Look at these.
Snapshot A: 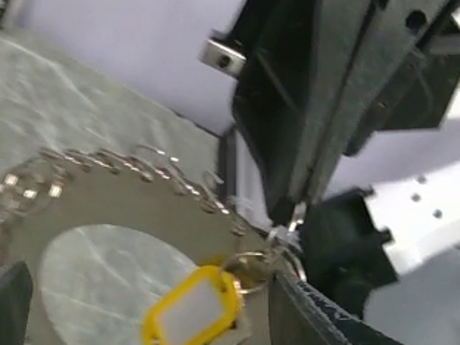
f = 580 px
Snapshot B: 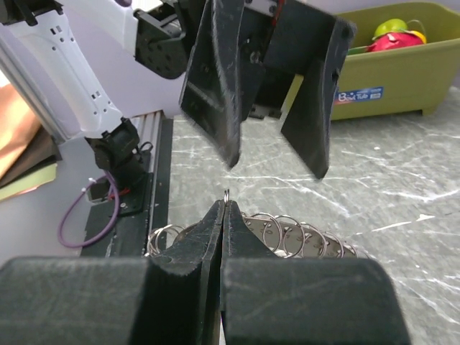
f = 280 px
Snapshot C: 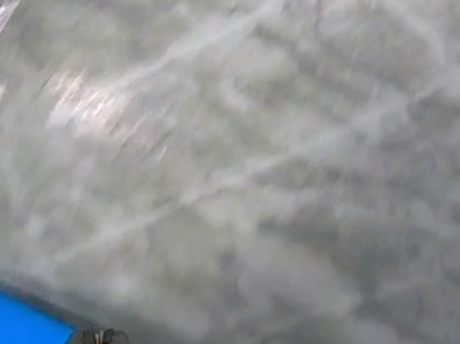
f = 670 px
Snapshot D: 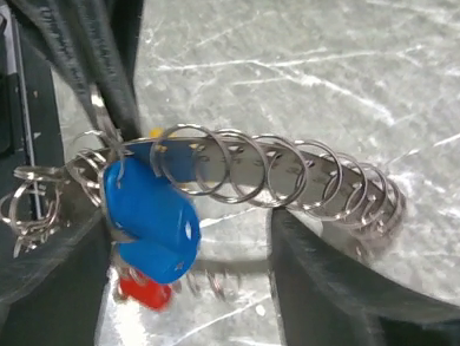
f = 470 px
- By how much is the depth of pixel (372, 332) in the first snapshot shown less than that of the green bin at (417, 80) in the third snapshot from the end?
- 44.2 cm.
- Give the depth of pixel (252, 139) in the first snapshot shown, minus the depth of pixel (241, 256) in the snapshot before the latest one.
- 6.5 cm.
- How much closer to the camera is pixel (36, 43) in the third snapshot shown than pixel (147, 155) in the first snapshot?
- 47.7 cm.
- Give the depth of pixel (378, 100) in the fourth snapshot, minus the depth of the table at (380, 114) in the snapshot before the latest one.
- 31.4 cm.
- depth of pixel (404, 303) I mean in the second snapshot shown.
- 35.2 cm.
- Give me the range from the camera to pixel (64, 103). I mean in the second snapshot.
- 77.5 cm.
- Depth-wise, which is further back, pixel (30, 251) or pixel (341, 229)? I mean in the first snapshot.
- Pixel (341, 229).
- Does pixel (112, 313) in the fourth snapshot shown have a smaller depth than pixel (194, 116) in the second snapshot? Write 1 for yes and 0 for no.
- 0
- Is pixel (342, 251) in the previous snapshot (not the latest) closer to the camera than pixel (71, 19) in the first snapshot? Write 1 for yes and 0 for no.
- 1
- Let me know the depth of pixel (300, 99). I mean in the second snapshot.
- 23.3 cm.
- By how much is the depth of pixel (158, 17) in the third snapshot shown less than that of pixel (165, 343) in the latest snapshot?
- 22.2 cm.
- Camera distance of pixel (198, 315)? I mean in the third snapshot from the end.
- 6.0 cm.
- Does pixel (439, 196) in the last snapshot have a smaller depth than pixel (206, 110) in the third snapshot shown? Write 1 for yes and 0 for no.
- 0
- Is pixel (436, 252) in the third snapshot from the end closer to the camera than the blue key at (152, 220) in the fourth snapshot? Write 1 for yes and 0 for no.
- 0
